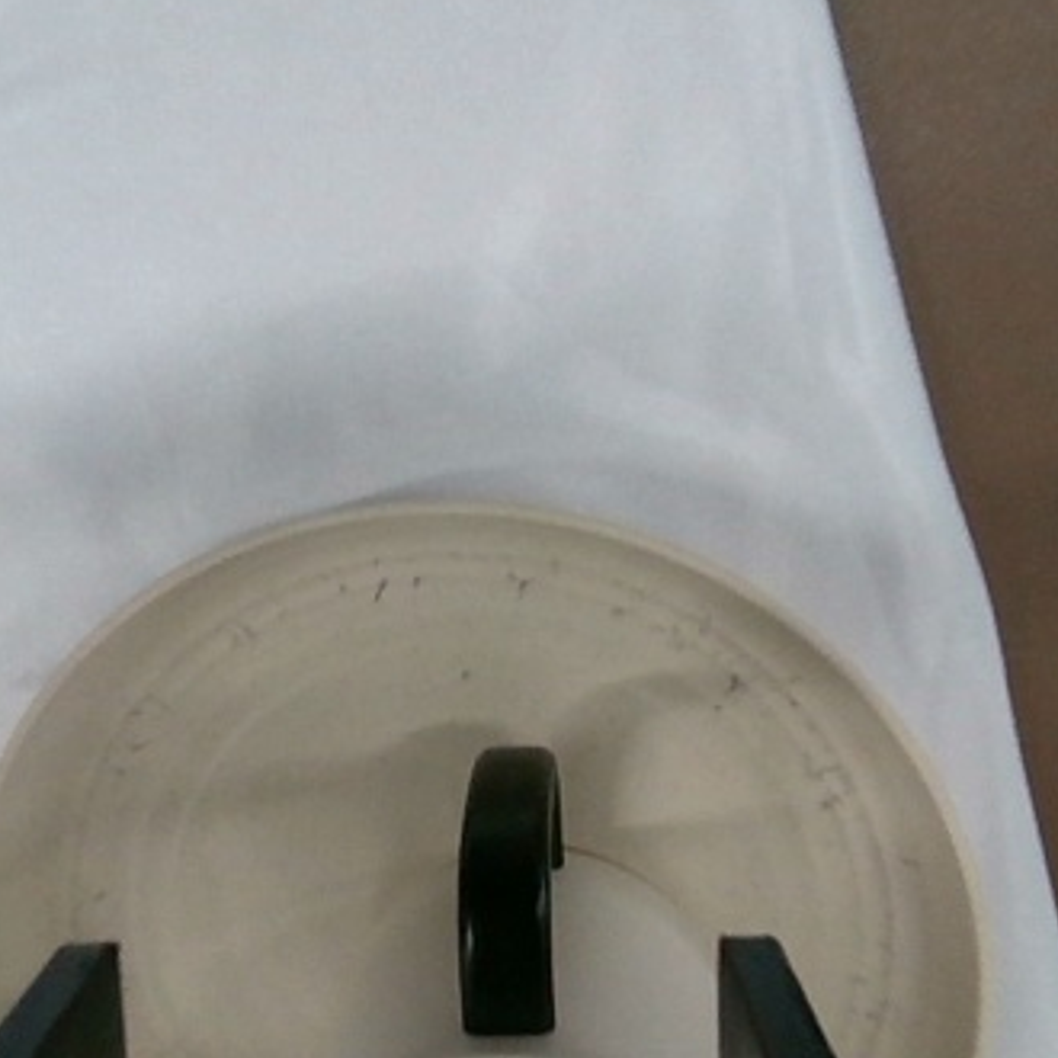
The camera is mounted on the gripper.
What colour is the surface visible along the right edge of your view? The surface along the right edge is brown.
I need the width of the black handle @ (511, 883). Approximately 1.6 centimetres.
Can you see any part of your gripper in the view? Yes, the tips of my gripper show at the bottom edge.
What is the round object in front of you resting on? A white cloth
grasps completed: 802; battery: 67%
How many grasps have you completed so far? 802 grasps
